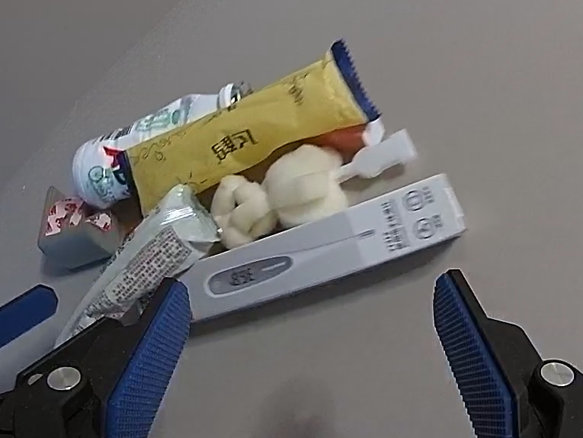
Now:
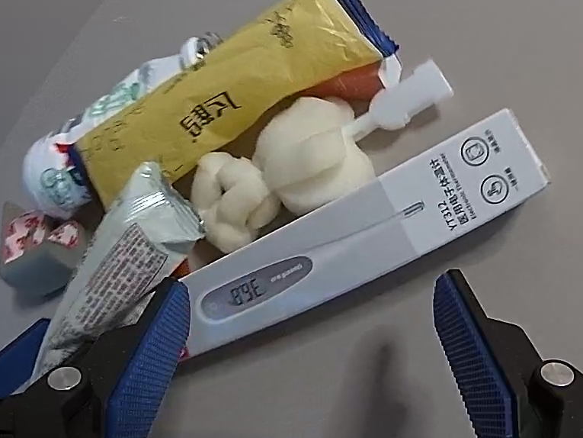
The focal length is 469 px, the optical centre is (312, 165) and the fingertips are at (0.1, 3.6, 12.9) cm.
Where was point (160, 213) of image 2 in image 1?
[188, 221]
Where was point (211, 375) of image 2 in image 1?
[207, 341]
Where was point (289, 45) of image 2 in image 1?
[300, 103]
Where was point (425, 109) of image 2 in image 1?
[393, 166]
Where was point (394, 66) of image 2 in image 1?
[377, 129]
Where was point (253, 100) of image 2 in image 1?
[267, 139]
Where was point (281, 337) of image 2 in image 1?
[263, 317]
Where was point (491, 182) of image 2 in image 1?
[423, 223]
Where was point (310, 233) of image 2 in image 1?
[293, 241]
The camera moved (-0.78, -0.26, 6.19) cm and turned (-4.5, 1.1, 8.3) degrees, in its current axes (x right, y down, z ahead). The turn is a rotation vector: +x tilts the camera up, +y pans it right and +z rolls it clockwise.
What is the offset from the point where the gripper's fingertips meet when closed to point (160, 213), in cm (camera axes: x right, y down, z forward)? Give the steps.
Match in image 1: (188, 221)
Lens distortion: small
Corrected for the turn = (188, 221) rotated by (4.5, -1.1, -8.3) degrees = (186, 202)
Shift in x = 186 - 160 = 26 px
Pixels from centre = 186 - 312 = -126 px
Depth = (focal length × move right - pixels from centre × move ahead) / shift = (469 × (-0.78) - (-126) × 6.19) / 26 = (-365.82 - (-779.94)) / 26 = 414.12 / 26 = 15.9 cm
Right of the camera ≈ -5.4 cm
Down from the camera ≈ 1.7 cm
Offset = (right, down, depth) - fingertips = (-5.4, 1.7, 15.9) - (0.1, 3.6, 12.9) = (-5.5, -1.9, 3.0) cm
Is that point where the fingertips would close? no
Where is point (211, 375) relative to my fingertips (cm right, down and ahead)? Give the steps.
Match in image 1: (207, 341)
Lens distortion: significant, but it mostly cancels in the depth
Corrected for the turn = (207, 341) rotated by (4.5, -1.1, -8.3) degrees = (224, 314)
Shift in y = 314 - 375 = -61 px
Pixels from centre = 314 - 165 = 149 px
Depth = (focal length × move down - pixels from centre × move ahead) / shift = (469 × (-0.26) - 149 × 6.19) / (-61) = (-121.94 - 922.31) / (-61) = -1044.25 / (-61) = 17.1 cm
Right of the camera ≈ -4.0 cm
Down from the camera ≈ 8.4 cm
Offset = (right, down, depth) - fingertips = (-4.0, 8.4, 17.1) - (0.1, 3.6, 12.9) = (-4.1, 4.8, 4.2) cm
Is that point where the fingertips would close? no
